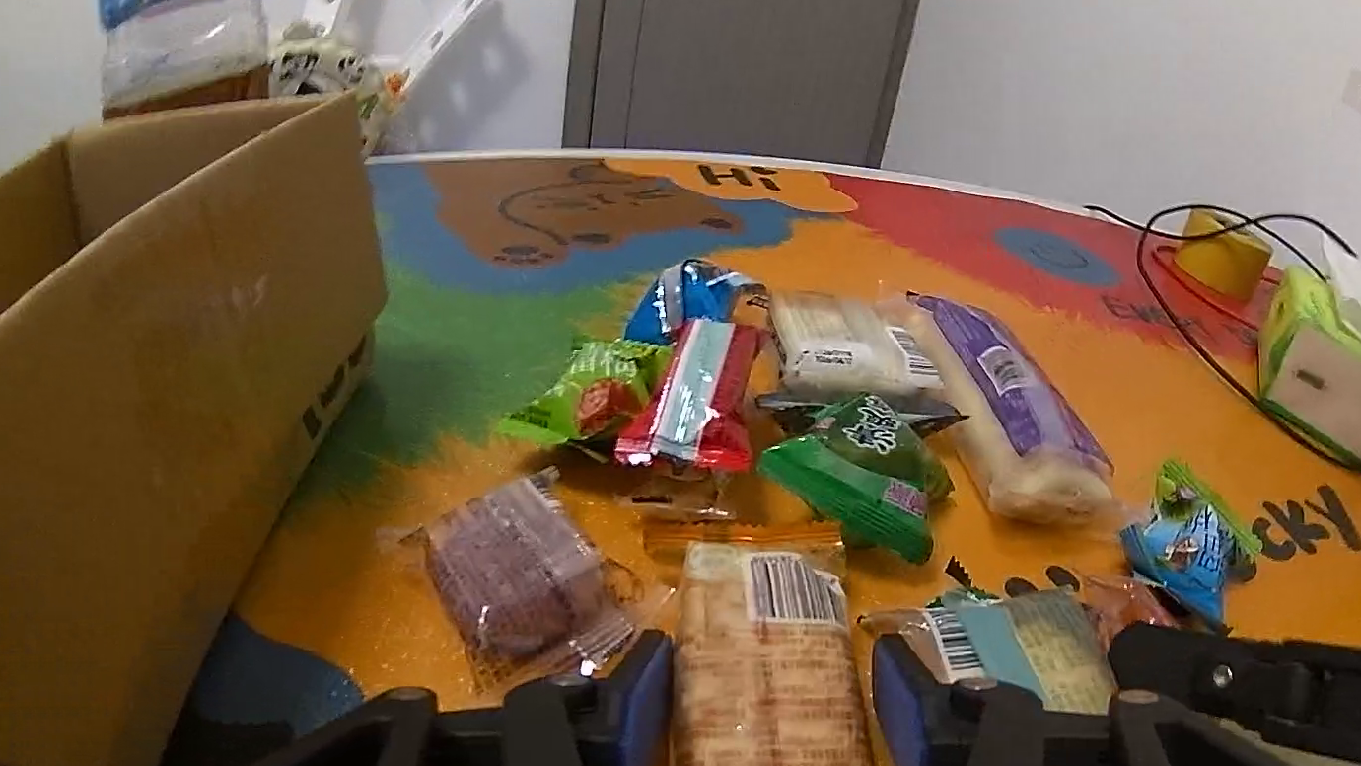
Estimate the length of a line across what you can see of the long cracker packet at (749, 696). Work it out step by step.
True size ≈ 3.6 cm
Edges: (676, 693), (861, 703)
Size in pixels = √((861 − 676)² + (703 − 693)²) = 185 px
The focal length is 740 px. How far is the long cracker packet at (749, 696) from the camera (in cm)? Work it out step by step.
Distance = focal length × true size / size in pixels = 740 × 3.6 / 185 = 14.4 cm
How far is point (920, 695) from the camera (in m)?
0.110
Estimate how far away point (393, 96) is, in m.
1.251
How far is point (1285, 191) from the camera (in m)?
0.767
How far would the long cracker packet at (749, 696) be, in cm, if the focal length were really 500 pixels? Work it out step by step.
Distance = focal length × true size / size in pixels = 500 × 3.6 / 185 = 9.7 cm
